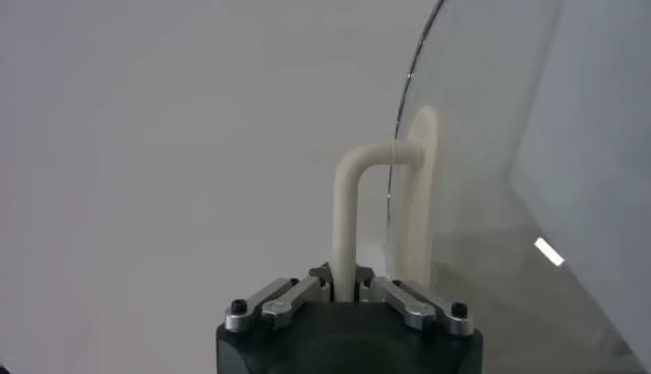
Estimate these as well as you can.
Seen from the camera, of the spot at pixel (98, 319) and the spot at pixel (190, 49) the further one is the spot at pixel (98, 319).
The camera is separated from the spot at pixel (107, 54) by 49.7 centimetres.
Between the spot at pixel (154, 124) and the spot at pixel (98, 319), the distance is 42.9 centimetres.
